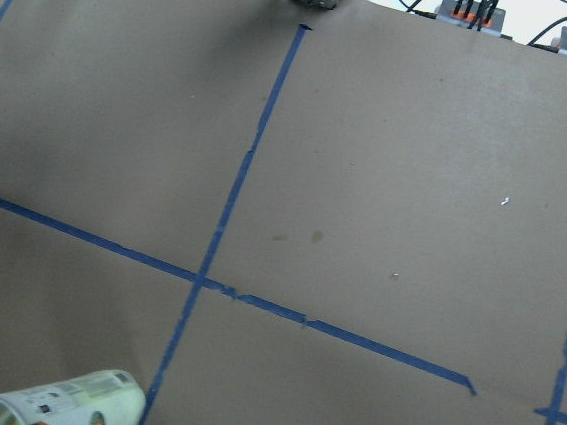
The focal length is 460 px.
**Say the depth of the holder near column 65, row 414.**
374 mm

**Say the depth of point column 295, row 225.**
528 mm

**Say the depth of point column 273, row 408.**
487 mm

**Say the depth of point column 544, row 367.**
475 mm

**Say the depth of point column 214, row 361.**
502 mm

**Say the depth of point column 377, row 338.**
495 mm

**What's the z-distance of point column 353, row 366 from the camera?**
490 mm

